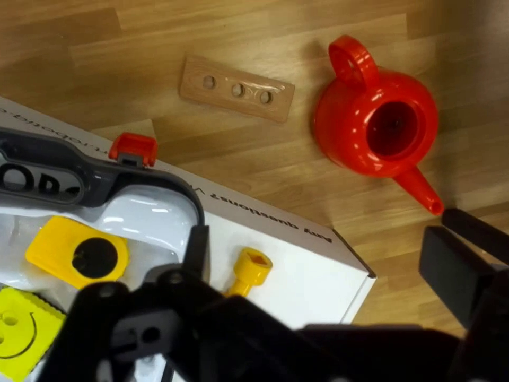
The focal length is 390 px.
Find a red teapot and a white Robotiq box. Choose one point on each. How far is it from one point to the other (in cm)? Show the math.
Red teapot: at (350, 128), depth ≈ 35.8 cm
White Robotiq box: at (289, 281), depth ≈ 35.7 cm
Gap across the image ≈ 15.2 cm
Depth gap = 35.8 − 35.7 = 0.1 cm
Total distance = √(gap across the image² + depth gap²) = √(15.2² + 0.1²) = 15.2 cm
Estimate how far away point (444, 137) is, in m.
0.45
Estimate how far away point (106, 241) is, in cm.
28.0
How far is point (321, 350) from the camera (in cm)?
7.8
